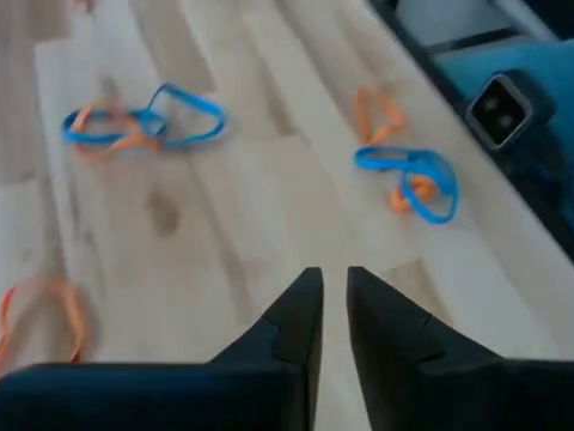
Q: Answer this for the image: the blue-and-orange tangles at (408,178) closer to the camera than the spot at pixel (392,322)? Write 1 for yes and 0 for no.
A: 0
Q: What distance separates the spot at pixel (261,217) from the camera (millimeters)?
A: About 266 mm.
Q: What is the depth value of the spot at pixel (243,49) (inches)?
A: It's roughly 13.8 in from the lens.
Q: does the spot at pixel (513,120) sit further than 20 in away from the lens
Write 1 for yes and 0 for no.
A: 0
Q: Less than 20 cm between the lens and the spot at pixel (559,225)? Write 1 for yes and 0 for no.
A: 0
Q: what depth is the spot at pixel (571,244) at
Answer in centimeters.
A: Approximately 26.9 cm.
